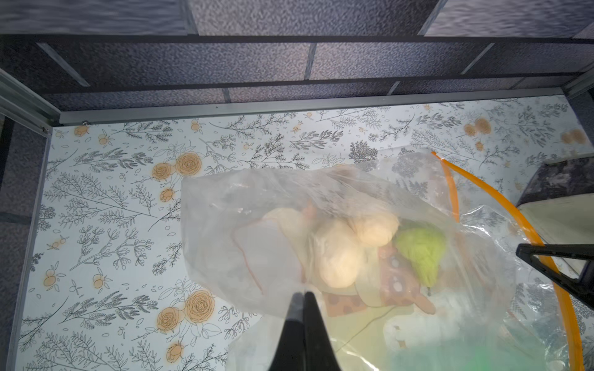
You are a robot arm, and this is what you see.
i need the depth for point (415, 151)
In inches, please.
16.7 in
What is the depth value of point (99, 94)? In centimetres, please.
34.4 cm
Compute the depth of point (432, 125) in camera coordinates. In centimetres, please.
44.9 cm
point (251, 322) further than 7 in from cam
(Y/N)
Y
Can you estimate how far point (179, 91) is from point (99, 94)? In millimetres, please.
122 mm
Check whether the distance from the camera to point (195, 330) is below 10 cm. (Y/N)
N
